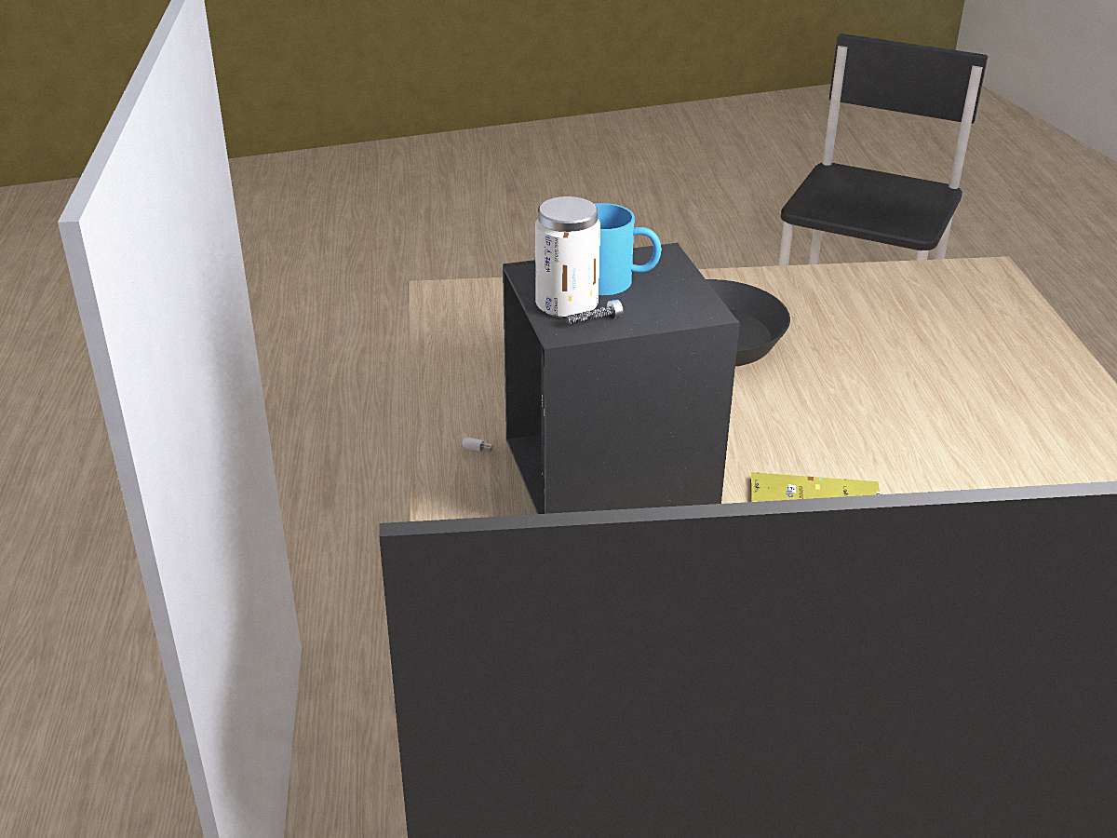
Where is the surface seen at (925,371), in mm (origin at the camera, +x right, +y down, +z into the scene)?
(593, -77, 2048)

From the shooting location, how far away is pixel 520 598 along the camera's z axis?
4.147 ft

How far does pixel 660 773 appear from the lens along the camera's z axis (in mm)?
1436

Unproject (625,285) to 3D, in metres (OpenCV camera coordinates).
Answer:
(0.088, -0.174, 1.654)

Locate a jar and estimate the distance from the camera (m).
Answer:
(567, 256), 1.540 m

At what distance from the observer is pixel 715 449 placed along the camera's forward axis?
1.696 metres

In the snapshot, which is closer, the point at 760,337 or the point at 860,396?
the point at 860,396

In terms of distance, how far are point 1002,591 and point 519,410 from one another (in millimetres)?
762

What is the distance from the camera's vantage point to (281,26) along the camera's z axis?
4.788m

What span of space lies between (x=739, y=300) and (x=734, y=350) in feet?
1.966

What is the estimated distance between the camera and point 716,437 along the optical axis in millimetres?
1684

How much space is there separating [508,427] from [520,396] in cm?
5.6

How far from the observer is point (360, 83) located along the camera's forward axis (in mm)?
5010

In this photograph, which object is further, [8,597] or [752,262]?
[752,262]

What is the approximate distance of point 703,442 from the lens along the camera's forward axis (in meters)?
1.684

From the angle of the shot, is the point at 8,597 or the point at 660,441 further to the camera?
the point at 8,597

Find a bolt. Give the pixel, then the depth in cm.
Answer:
[608, 310], 158.5 cm

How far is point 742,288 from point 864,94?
175.7 cm

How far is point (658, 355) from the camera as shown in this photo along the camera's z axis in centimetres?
158.4
